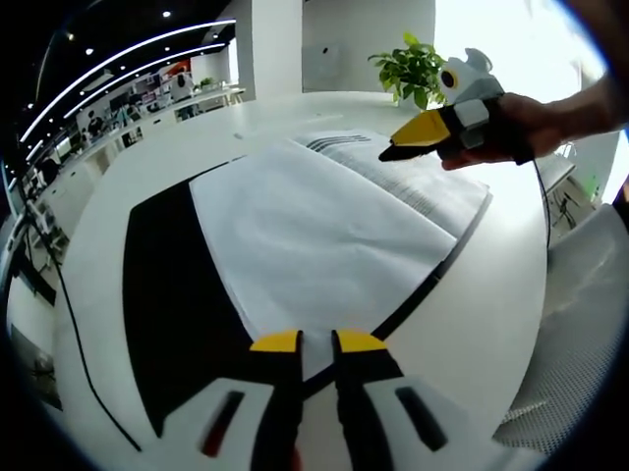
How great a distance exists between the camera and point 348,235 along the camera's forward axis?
0.582ft

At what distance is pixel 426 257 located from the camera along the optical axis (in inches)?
6.22

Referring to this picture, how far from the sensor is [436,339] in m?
0.116

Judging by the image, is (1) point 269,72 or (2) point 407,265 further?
(1) point 269,72

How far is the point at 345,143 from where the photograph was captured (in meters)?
0.317

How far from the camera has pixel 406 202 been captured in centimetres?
20.7

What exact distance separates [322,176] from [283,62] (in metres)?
2.904

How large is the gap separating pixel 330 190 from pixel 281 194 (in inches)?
2.12

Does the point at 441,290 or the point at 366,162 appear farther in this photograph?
the point at 366,162

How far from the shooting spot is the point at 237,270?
0.511 feet

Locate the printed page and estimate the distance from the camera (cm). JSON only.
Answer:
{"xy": [413, 177], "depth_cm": 24.7}

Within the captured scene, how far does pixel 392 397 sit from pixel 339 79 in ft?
11.231

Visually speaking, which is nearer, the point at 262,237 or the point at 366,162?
the point at 262,237

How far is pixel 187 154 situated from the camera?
350mm

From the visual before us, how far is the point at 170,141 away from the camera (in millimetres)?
455

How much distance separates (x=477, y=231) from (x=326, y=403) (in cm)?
23.3

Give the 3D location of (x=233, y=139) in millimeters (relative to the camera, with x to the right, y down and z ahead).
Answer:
(-179, -205, 383)

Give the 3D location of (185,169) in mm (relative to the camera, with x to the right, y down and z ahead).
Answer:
(-233, -117, 299)
